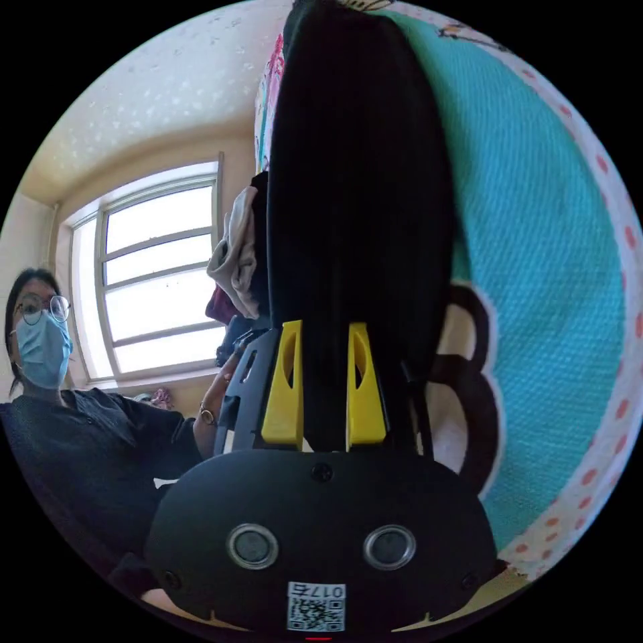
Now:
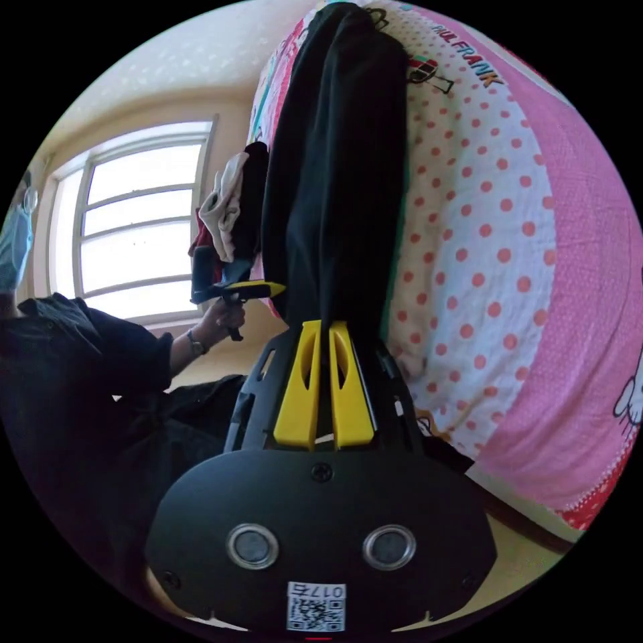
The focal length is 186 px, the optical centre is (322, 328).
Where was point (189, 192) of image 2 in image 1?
[207, 236]
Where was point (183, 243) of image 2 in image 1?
[207, 289]
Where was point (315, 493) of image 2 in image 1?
on the gripper
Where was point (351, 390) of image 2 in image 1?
moved
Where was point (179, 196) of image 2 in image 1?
[197, 241]
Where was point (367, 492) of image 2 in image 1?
on the gripper
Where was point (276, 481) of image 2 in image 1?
on the gripper
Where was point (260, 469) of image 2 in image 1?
on the gripper
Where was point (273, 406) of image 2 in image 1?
on the gripper
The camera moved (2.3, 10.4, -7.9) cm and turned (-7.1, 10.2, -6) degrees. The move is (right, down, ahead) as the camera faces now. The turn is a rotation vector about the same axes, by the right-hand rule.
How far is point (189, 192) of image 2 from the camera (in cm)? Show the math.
In image 1: (207, 236)
Lens distortion: too large to triangulate
Depth ≈ 106.4 cm
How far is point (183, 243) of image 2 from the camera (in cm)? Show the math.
In image 1: (207, 289)
Lens distortion: too large to triangulate
Depth ≈ 121.6 cm
